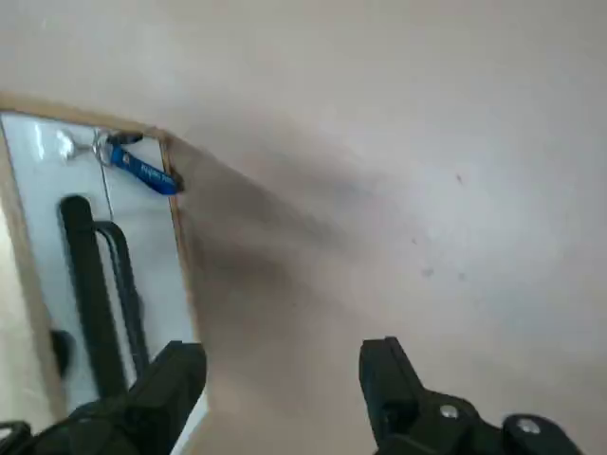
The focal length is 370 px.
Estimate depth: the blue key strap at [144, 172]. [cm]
about 32.8cm

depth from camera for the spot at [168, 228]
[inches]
about 15.4in

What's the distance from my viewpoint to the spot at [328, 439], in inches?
about 17.2in

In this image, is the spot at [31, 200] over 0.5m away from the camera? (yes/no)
no

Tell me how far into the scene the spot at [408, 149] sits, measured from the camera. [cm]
about 37.2cm

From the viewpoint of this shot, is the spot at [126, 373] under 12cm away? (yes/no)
no

